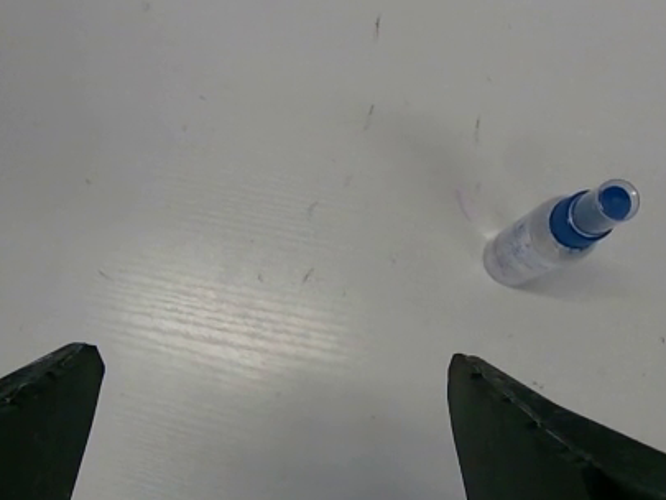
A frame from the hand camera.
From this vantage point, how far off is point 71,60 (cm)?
Approximately 39.0 cm.
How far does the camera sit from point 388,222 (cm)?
It's 38.0 cm away.
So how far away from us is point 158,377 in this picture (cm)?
Roughly 35.5 cm from the viewpoint.
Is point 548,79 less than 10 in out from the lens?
no
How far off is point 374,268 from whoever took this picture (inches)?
Depth: 14.7 in.
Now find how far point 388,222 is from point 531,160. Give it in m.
My estimate is 0.093 m.
